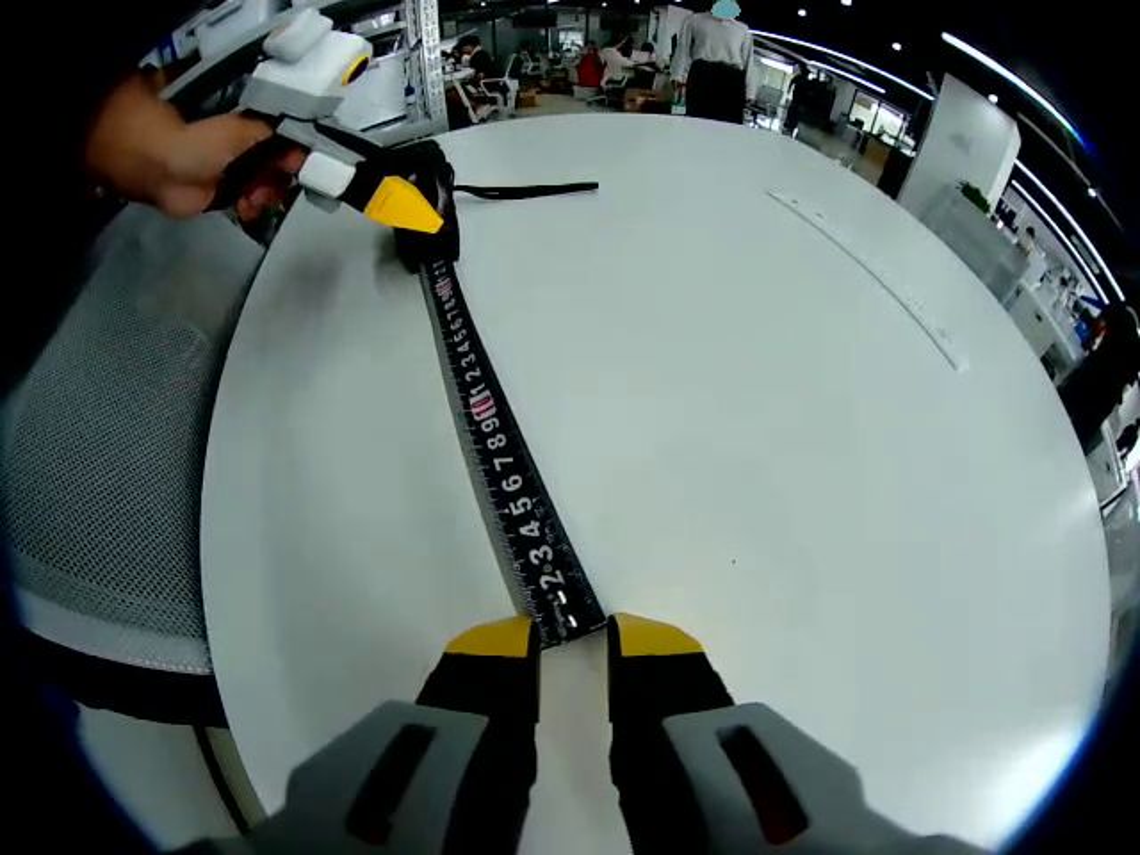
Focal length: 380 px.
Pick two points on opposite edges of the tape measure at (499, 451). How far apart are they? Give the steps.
Real size ≈ 2.5 cm
Opposite edges: (469, 465), (525, 440)
Size in pixels = √((525 − 469)² + (465 − 440)²) = 61 px
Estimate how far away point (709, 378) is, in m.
0.181
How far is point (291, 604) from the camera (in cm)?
11.9
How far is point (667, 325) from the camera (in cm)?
20.0
